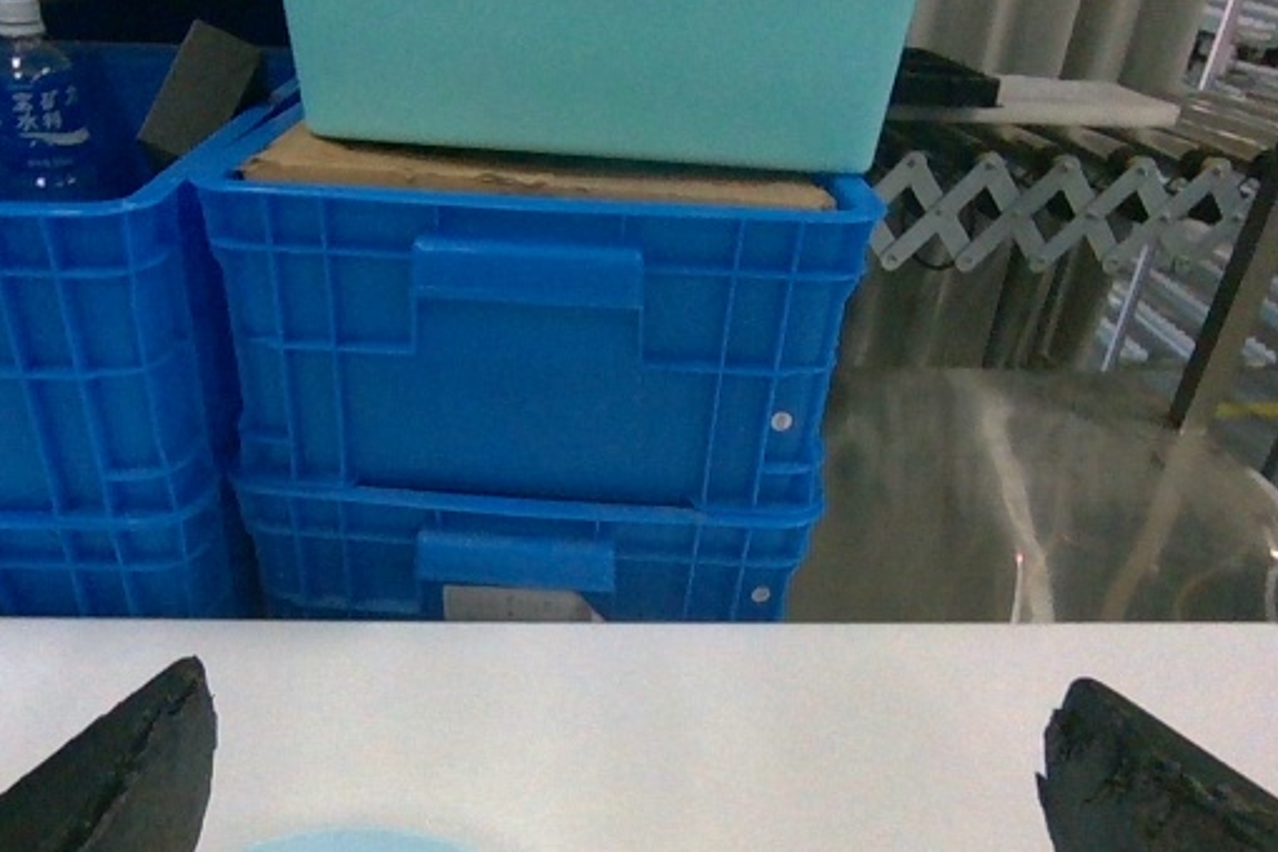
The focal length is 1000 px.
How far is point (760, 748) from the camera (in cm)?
44.7
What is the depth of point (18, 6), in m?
0.67
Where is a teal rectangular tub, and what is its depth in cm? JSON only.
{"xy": [587, 38], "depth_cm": 47.8}
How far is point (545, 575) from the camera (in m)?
0.53
